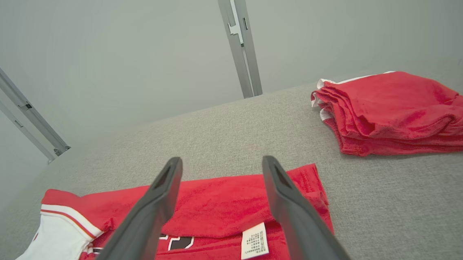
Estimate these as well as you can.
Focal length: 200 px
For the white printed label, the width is 2.4 cm.
